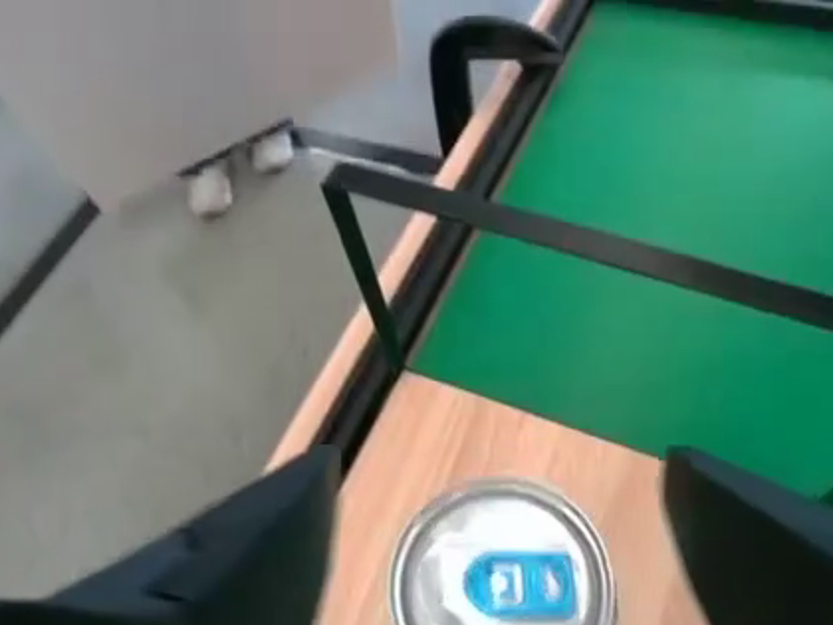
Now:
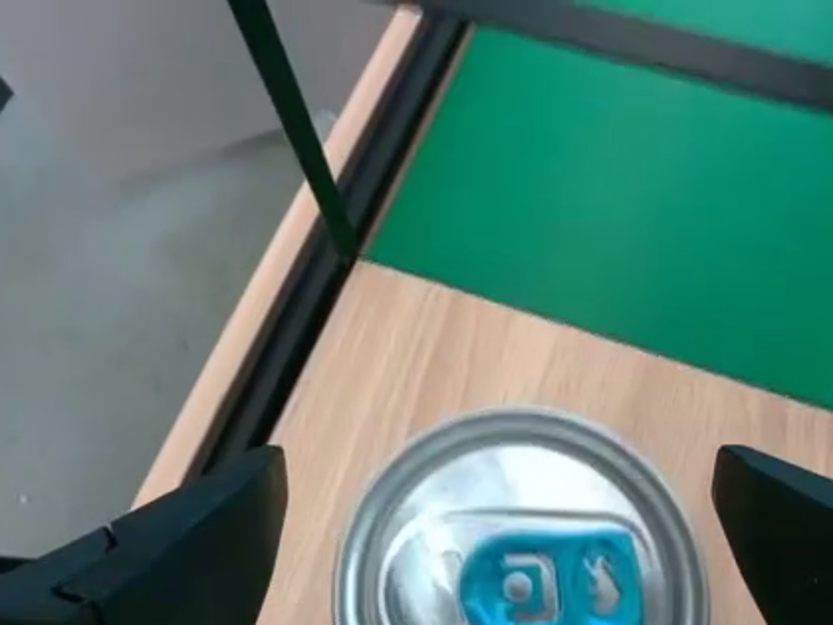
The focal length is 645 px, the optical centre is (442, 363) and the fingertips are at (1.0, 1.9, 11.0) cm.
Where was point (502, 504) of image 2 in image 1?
[493, 536]
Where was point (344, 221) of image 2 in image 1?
[394, 340]
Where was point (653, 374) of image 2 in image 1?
[636, 465]
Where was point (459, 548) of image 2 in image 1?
[464, 560]
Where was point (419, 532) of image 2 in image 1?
[440, 552]
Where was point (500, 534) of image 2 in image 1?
[490, 552]
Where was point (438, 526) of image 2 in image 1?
[456, 548]
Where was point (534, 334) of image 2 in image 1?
[541, 432]
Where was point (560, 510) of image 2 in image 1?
[529, 541]
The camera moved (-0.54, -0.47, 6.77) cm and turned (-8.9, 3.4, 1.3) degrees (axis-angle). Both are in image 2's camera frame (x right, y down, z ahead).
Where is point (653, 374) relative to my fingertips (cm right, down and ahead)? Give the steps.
Same point in image 1: (636, 465)
Lens distortion: small
Corrected for the turn = (636, 465) rotated by (8.9, -3.4, -1.3) degrees = (594, 359)
Parallax in x = 594 - 653 = -59 px
Pixels from centre = 594 - 442 = 152 px
Depth = (focal length * move right - pixels from centre * move ahead) / parallax = (645 * (-0.54) - 152 * 6.77) / (-59) = (-348.3 - 1029.04) / (-59) = -1377.34 / (-59) = 23.3 cm
Right of the camera = (x - centre x) * depth / focal length = (653 - 442) * 23.3 / 645 = 7.6 cm
Down from the camera = (y - centre y) * depth / focal length = (374 - 363) * 23.3 / 645 = 0.4 cm
Offset = (right, down, depth) - fingertips = (7.6, 0.4, 23.3) - (1.0, 1.9, 11.0) = (6.6, -1.5, 12.3) cm
Between the fingers? no
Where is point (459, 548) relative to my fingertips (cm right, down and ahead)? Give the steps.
Same point in image 1: (464, 560)
Lens distortion: small
Corrected for the turn = (464, 560) rotated by (8.9, -3.4, -1.3) degrees = (429, 454)
Parallax in y = 454 - 548 = -94 px
Pixels from centre = 454 - 363 = 91 px
Depth = (focal length * move down - pixels from centre * move ahead) / parallax = (645 * (-0.47) - 91 * 6.77) / (-94) = (-303.15 - 616.07) / (-94) = -919.22 / (-94) = 9.8 cm
Right of the camera = (x - centre x) * depth / focal length = (459 - 442) * 9.8 / 645 = 0.3 cm
Down from the camera = (y - centre y) * depth / focal length = (548 - 363) * 9.8 / 645 = 2.8 cm
Offset = (right, down, depth) - fingertips = (0.3, 2.8, 9.8) - (1.0, 1.9, 11.0) = (-0.7, 0.9, -1.2) cm
Between the fingers? yes
